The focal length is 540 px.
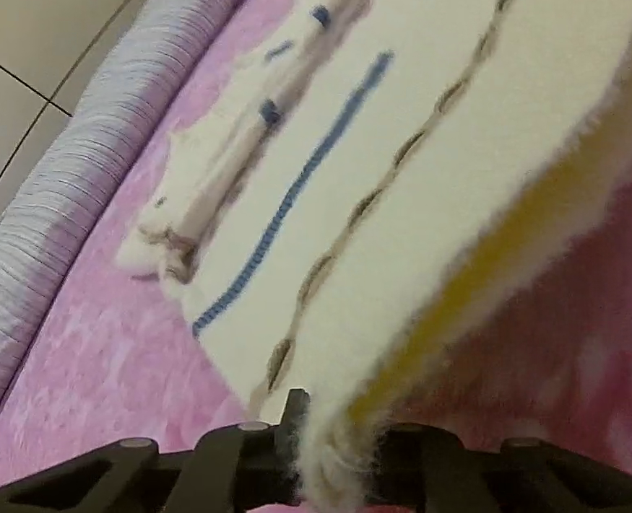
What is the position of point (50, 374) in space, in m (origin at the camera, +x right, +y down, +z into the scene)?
(-0.338, 0.146, 0.617)

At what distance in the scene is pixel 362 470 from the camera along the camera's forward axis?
97mm

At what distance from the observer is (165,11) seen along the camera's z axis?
100.9cm

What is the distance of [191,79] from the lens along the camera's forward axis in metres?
0.922

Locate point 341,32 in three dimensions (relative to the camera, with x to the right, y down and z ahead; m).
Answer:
(0.022, -0.204, 0.462)

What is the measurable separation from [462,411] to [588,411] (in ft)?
0.139

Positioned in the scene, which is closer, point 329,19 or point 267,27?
point 329,19

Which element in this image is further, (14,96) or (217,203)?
(14,96)

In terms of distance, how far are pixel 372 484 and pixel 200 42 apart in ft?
3.361

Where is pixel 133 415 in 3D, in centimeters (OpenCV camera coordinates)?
(-13.1, 11.3, 35.9)

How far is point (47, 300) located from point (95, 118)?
0.347 m

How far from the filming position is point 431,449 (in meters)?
0.094

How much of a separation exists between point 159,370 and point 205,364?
71mm

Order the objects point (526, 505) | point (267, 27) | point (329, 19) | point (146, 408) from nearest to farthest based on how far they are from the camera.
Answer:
point (526, 505) → point (146, 408) → point (329, 19) → point (267, 27)

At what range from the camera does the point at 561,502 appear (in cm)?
6.8

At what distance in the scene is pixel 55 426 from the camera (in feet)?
1.653

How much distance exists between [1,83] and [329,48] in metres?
1.860

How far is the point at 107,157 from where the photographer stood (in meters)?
0.883

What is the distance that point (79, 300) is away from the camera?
0.684 meters

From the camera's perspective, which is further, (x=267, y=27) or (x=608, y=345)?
(x=267, y=27)

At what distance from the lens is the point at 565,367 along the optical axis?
155mm

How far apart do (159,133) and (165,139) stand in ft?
0.240

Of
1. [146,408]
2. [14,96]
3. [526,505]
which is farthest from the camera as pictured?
[14,96]
